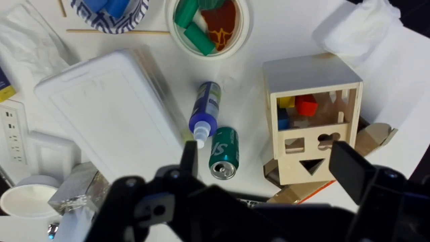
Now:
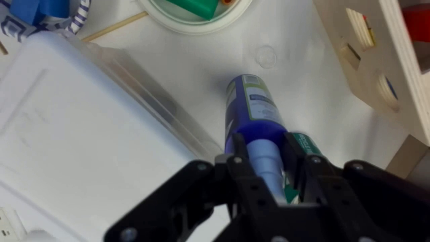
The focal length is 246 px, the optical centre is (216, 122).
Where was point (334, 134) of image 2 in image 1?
[250, 135]
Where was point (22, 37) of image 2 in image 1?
[88, 21]
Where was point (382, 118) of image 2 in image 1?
hidden
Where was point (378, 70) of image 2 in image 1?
[270, 119]
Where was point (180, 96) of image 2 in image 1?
[172, 84]
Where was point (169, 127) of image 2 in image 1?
[166, 111]
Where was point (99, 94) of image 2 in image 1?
[139, 88]
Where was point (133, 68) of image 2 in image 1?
[149, 59]
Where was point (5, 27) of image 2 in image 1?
[79, 11]
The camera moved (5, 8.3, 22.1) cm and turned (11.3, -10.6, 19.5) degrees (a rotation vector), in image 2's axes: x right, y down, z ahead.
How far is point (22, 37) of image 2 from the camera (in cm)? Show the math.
Match in image 1: (88, 21)
Lens distortion: small
Without the rotation = (88, 21) rotated by (-11.3, 10.6, -19.5) degrees = (130, 114)
Shift in x = 130 − 22 = 108 px
Pixels from centre = 130 − 216 = -86 px
Depth = (focal length × move right − pixels from centre × move ahead) ÷ shift = (246 × 5 − (-86) × 22.1) ÷ 108 = (1230 − (-1900.6)) ÷ 108 = 3130.6 ÷ 108 = 29.0 cm
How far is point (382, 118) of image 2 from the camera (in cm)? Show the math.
Match in image 1: hidden, so can't triangulate
Estimated depth ≈ 34.4 cm
